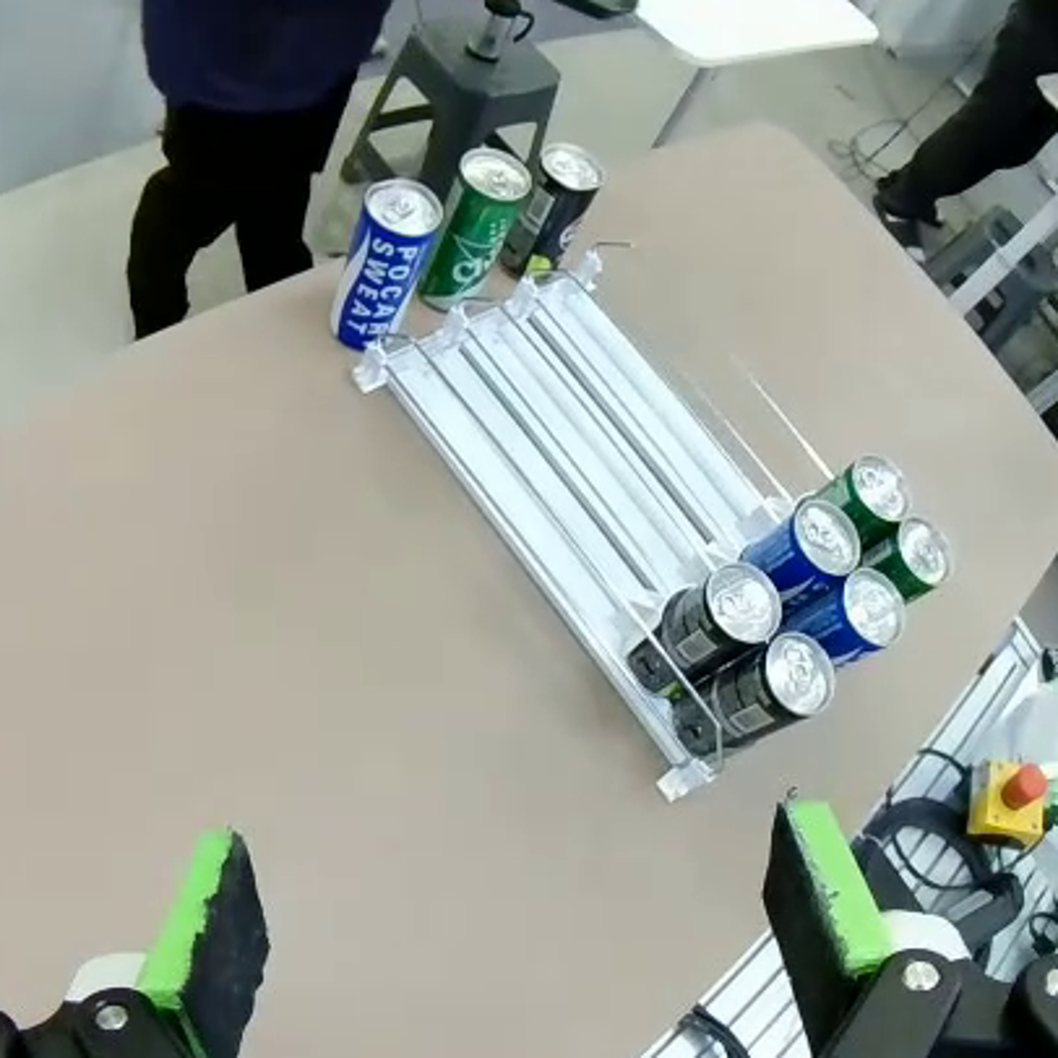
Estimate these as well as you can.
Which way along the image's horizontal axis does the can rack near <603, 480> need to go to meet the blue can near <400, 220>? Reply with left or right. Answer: left
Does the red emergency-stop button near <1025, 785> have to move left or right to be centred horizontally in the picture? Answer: left
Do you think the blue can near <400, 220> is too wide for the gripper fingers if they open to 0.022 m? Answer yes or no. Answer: yes
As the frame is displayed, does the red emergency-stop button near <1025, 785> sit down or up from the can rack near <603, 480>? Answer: down
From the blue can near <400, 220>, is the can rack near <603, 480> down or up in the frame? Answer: down
